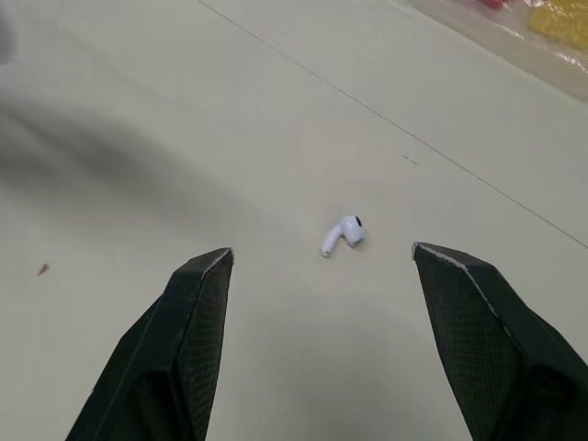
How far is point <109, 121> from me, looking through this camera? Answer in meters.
About 0.231 meters.

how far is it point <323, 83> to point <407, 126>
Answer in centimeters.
About 7.3 centimeters.

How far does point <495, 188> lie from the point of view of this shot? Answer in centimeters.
About 25.6 centimeters.

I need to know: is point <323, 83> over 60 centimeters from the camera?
No.

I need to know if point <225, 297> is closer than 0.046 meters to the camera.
No.

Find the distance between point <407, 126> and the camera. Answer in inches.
About 10.6 inches.

